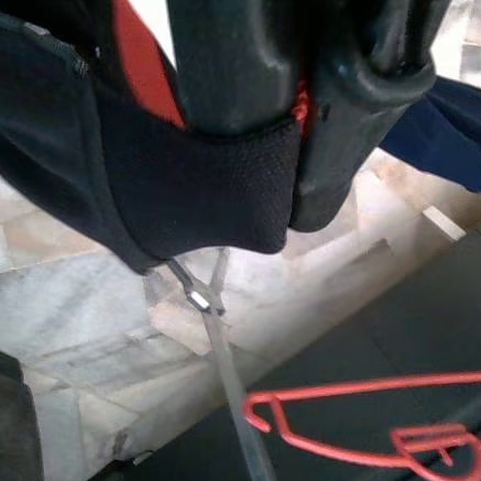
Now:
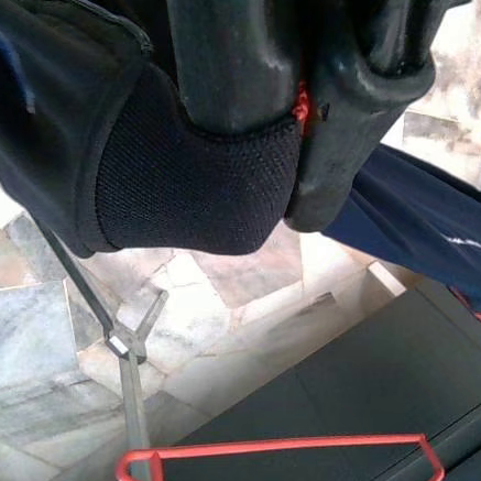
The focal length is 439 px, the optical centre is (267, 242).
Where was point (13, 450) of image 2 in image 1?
[97, 399]
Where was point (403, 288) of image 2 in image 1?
[462, 232]
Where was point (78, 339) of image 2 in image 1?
[148, 297]
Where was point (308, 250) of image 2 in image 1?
[362, 199]
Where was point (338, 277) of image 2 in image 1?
[392, 224]
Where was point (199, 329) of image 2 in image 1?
[259, 281]
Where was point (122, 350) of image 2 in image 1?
[204, 305]
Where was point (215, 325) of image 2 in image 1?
[274, 276]
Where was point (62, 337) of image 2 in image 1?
[133, 296]
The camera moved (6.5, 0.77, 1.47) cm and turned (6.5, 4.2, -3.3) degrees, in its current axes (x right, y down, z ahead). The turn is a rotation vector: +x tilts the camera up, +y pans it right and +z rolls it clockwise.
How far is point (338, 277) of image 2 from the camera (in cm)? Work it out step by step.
Same point in image 1: (392, 224)
Lens distortion: small
With the camera's turn undone = (392, 224) rotated by (-6.5, -4.2, 3.3) degrees = (358, 280)
Parallax in x = 358 - 338 = 20 px
Pixels from centre = 358 - 267 = 91 px
Depth = (focal length · move right - pixels from centre · move ahead) / parallax = (439 · 6.5 - 91 · 1.47) / 20 = (2853.5 - 133.77) / 20 = 2719.73 / 20 = 136.0 cm
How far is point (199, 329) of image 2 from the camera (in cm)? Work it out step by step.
Same point in image 1: (259, 281)
Lens distortion: small
With the camera's turn undone = (259, 281) rotated by (-6.5, -4.2, 3.3) degrees = (223, 331)
Parallax in x = 223 - 199 = 24 px
Pixels from centre = 223 - 267 = -44 px
Depth = (focal length · move right - pixels from centre · move ahead) / parallax = (439 · 6.5 - (-44) · 1.47) / 24 = (2853.5 - (-64.68)) / 24 = 2918.18 / 24 = 121.6 cm
